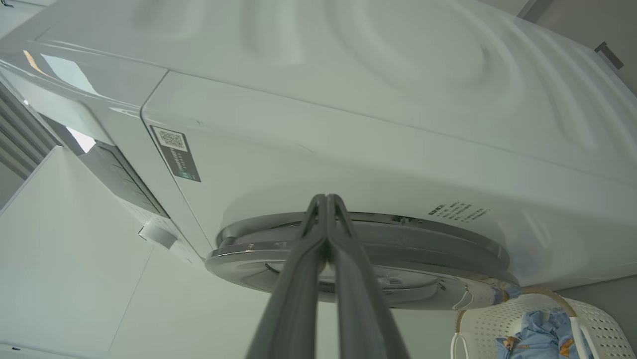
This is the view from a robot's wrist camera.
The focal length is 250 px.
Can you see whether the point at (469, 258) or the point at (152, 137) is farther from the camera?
The point at (469, 258)
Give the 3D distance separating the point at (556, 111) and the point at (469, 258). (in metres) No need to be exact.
Approximately 0.22 m
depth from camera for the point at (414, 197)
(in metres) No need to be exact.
Approximately 0.21 m
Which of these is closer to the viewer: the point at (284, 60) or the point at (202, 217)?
The point at (284, 60)
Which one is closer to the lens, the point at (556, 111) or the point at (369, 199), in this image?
The point at (369, 199)
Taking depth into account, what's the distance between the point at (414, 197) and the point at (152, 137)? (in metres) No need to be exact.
Approximately 0.22 m
